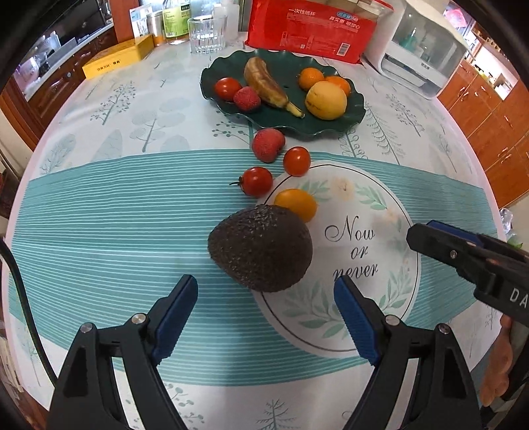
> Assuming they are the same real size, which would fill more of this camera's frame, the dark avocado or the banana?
the dark avocado
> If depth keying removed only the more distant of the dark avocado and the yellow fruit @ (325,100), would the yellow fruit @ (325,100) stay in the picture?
no
